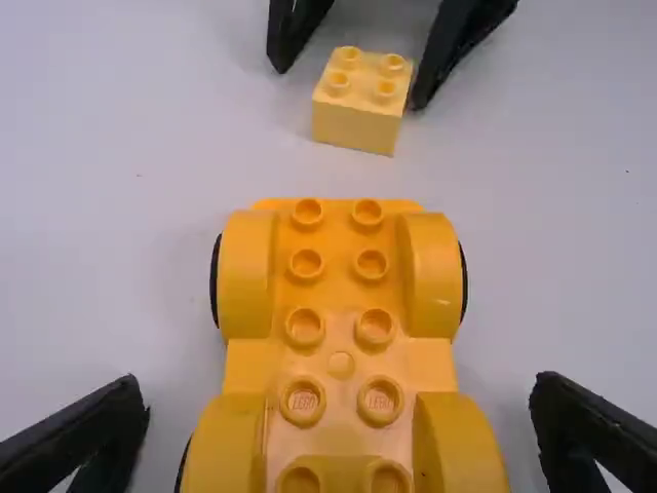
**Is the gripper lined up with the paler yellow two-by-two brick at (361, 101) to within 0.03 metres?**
Nope.

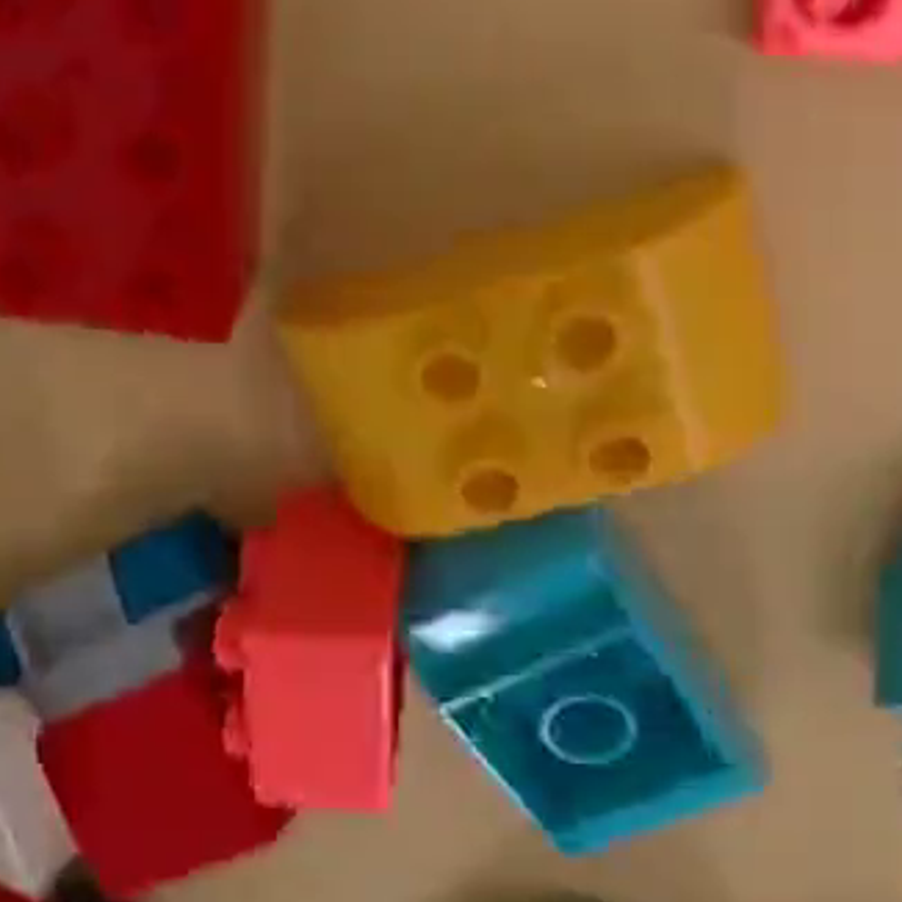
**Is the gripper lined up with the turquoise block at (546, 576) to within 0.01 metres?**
Nope.

